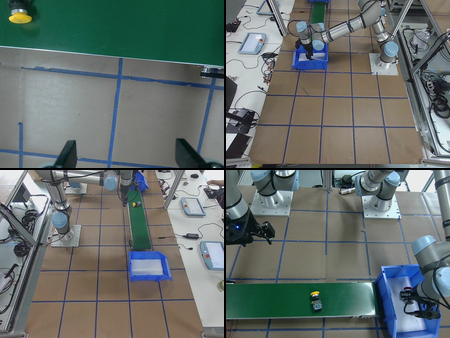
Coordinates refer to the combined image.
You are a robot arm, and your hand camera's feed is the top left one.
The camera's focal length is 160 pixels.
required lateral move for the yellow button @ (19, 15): left
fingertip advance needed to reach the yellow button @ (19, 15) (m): 0.159
